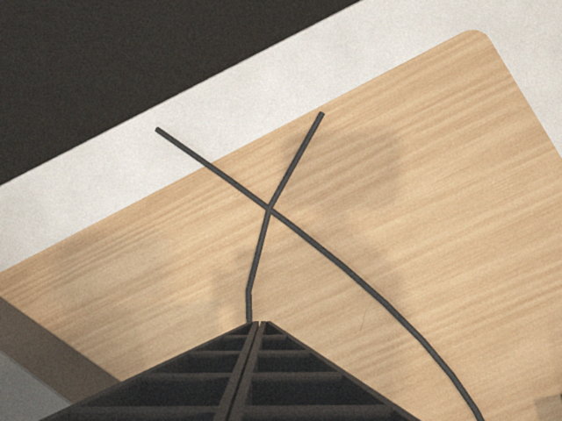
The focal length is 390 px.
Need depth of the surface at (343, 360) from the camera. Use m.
Along the camera's viewing axis, the surface at (343, 360) is 0.22 metres out.

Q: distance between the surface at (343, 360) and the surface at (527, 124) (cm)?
Taking depth into account, the surface at (343, 360) and the surface at (527, 124) are 16 centimetres apart.

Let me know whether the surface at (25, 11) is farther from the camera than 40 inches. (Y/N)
N

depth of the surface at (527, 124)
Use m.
The camera is separated from the surface at (527, 124) by 0.21 metres.

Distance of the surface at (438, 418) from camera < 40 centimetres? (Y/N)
Y

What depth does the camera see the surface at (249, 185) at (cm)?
The surface at (249, 185) lies at roughly 23 centimetres from the camera.

